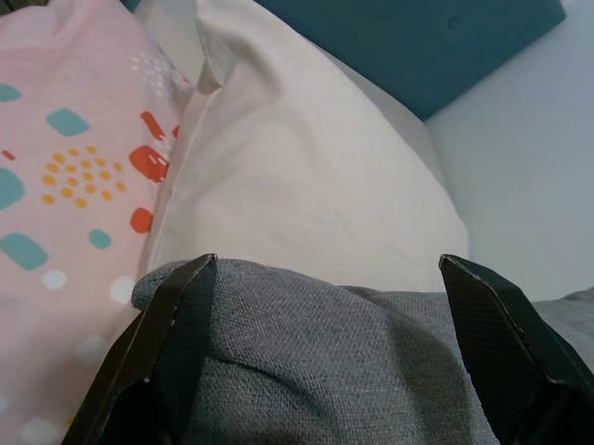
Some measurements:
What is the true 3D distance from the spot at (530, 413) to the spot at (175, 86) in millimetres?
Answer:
It's about 426 mm.
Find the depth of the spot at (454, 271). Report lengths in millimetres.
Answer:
The spot at (454, 271) sits about 100 mm away.
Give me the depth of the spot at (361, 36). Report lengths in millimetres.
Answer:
I'd estimate 837 mm.
